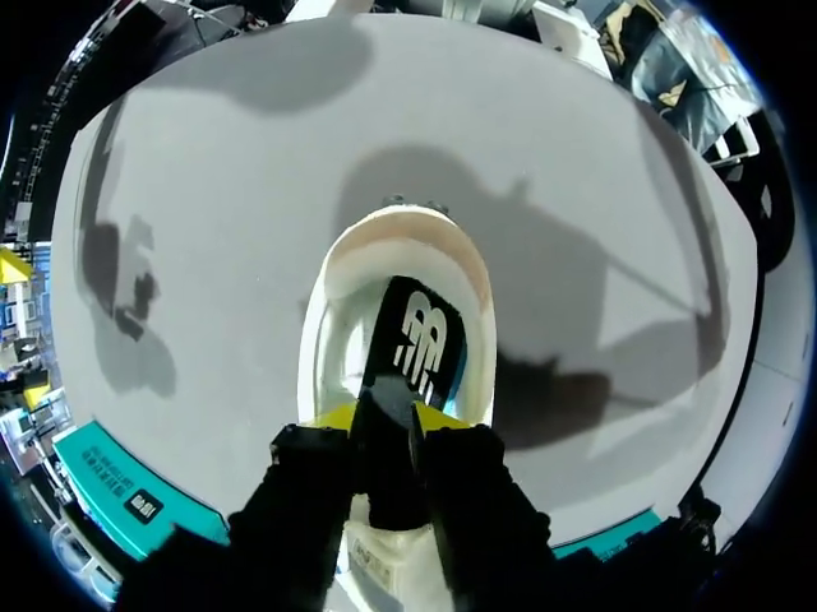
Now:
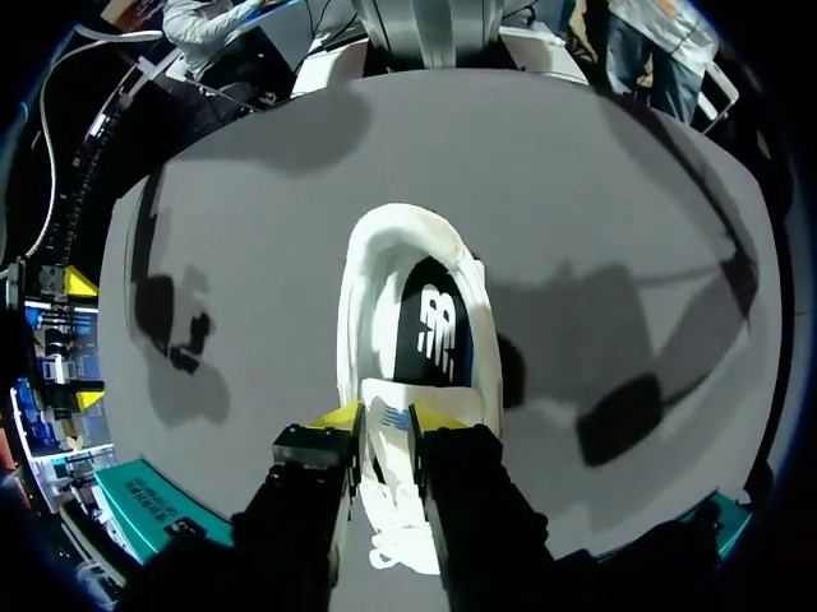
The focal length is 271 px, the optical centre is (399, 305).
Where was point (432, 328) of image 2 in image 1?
[414, 342]
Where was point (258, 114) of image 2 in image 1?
[243, 37]
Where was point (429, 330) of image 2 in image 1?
[410, 345]
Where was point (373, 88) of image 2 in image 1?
[380, 28]
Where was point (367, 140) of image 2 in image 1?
[363, 86]
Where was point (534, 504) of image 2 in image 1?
hidden
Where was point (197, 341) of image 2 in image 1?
[141, 304]
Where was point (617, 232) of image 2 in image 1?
[618, 254]
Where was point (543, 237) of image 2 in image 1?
[546, 243]
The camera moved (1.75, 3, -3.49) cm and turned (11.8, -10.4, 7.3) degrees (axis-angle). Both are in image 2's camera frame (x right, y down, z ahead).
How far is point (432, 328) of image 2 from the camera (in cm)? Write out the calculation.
Same point in image 1: (414, 342)
Lens distortion: small
Corrected for the turn = (414, 342) rotated by (-11.8, 10.4, -7.3) degrees = (475, 398)
Shift in y = 398 - 328 = 70 px
Pixels from centre = 398 - 305 = 93 px
Depth = (focal length * move down - pixels from centre * move ahead) / shift = (271 * 3 - 93 * (-3.49)) / 70 = (813 - (-324.57)) / 70 = 1137.57 / 70 = 16.3 cm
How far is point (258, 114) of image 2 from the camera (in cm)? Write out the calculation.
Same point in image 1: (243, 37)
Lens distortion: too large to triangulate
Estimated depth ~ 27.8 cm
